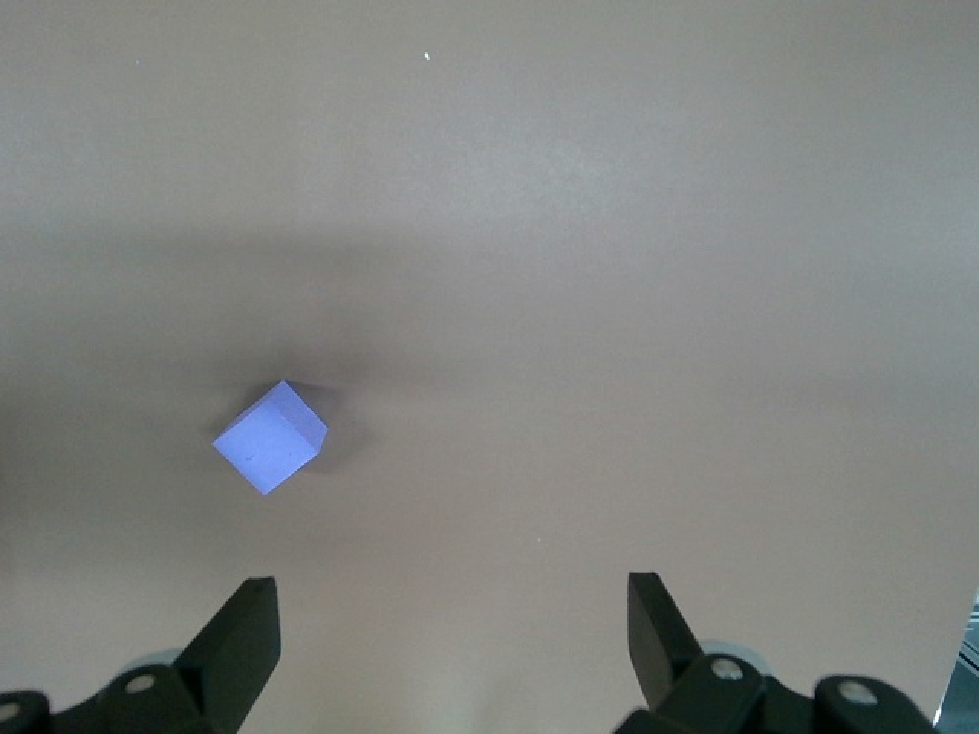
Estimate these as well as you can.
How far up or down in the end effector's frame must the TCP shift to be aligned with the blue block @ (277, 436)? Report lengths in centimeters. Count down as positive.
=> 3.1
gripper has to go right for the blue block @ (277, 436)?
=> no
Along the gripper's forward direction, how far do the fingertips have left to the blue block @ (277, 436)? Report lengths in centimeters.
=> 31.3
